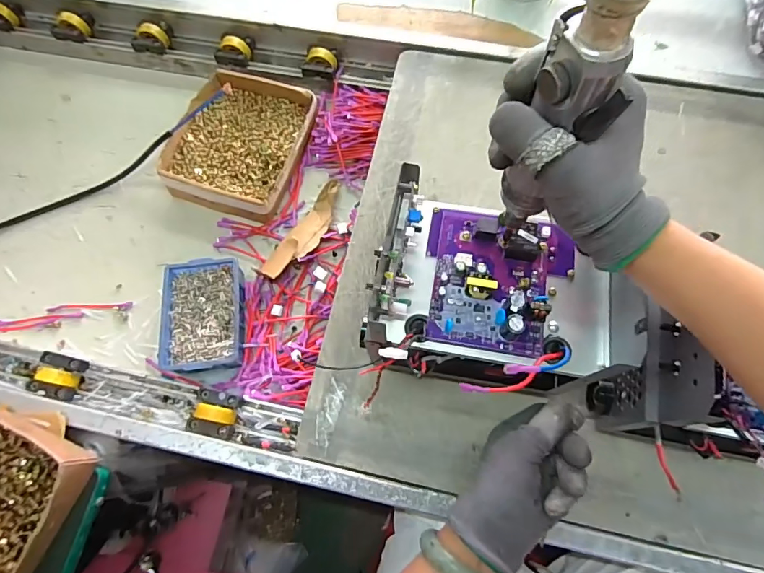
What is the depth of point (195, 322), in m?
0.579
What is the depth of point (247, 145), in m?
0.675
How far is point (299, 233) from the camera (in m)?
0.641
